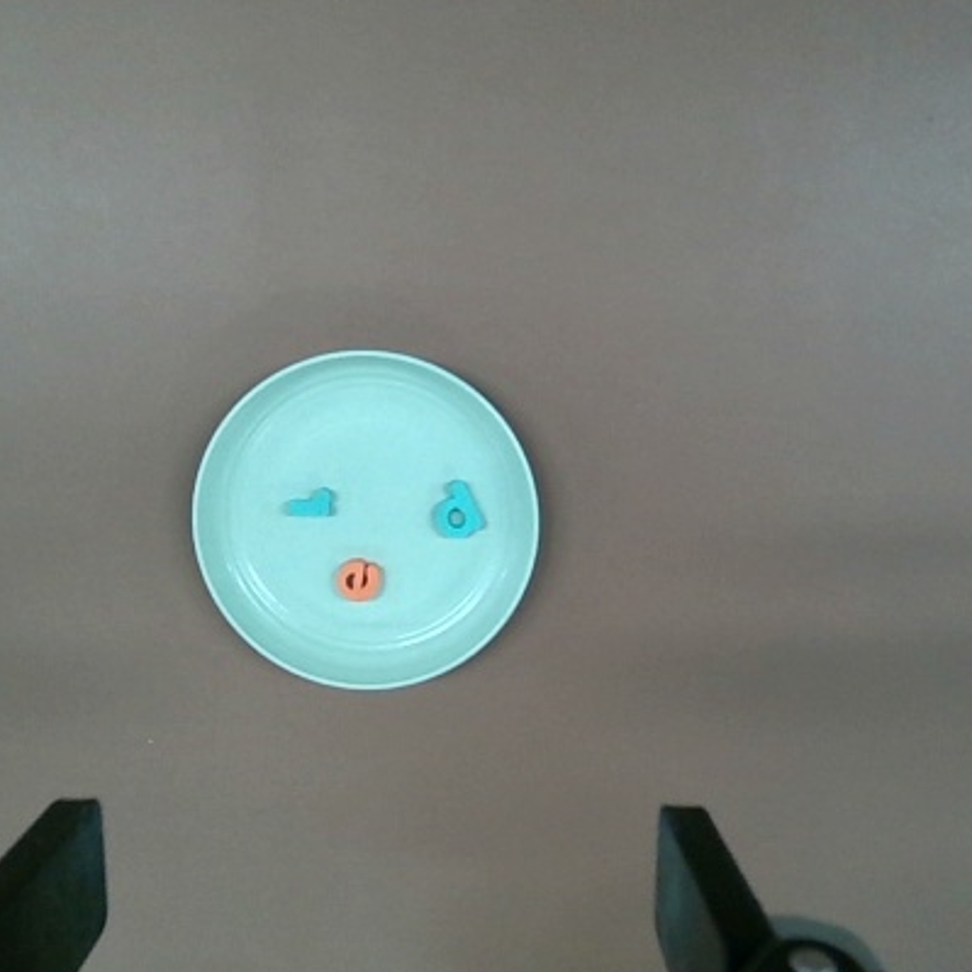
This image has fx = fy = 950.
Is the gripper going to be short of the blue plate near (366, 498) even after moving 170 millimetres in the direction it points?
yes
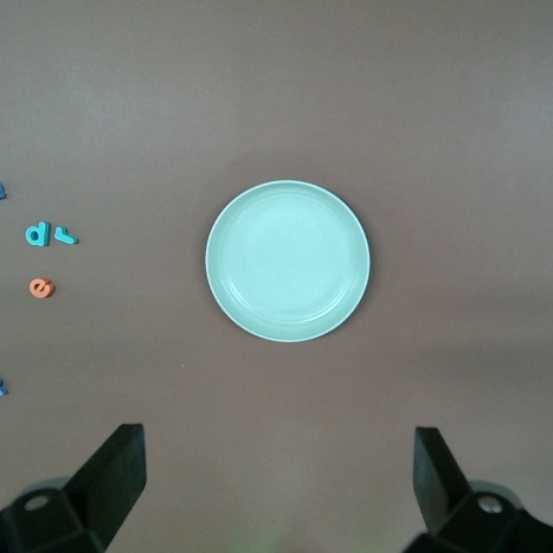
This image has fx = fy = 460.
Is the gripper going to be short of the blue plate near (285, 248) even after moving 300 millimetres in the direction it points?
yes
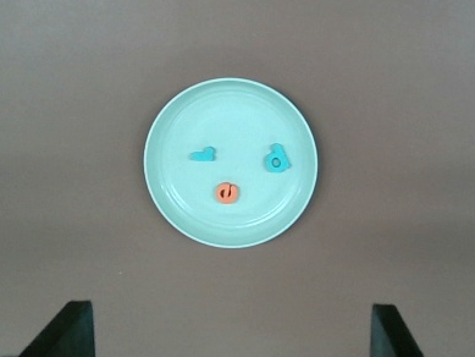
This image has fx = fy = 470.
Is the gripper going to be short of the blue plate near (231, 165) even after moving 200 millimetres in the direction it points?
yes
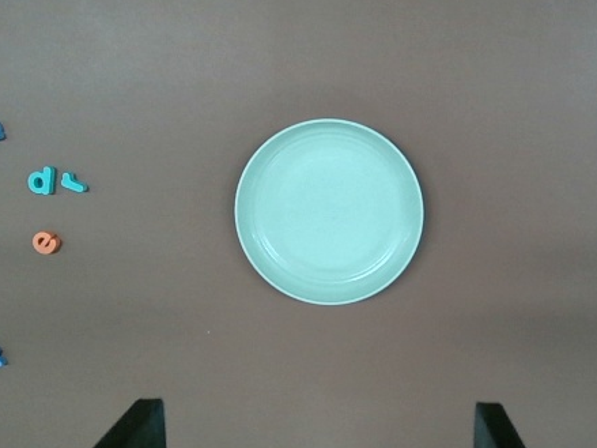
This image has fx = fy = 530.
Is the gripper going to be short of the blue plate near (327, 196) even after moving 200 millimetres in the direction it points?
yes
